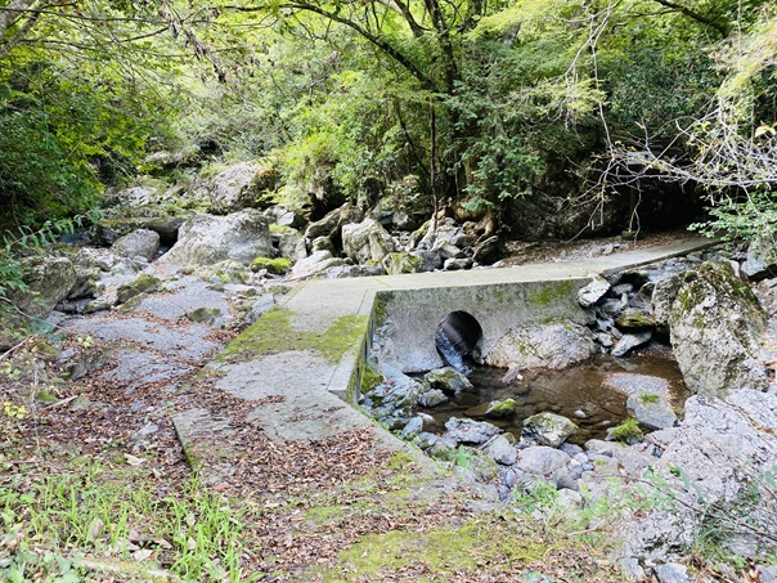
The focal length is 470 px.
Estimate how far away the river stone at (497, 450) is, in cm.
432.4
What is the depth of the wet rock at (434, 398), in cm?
581.2
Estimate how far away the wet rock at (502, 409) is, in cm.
552.0
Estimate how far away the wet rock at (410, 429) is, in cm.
482.4
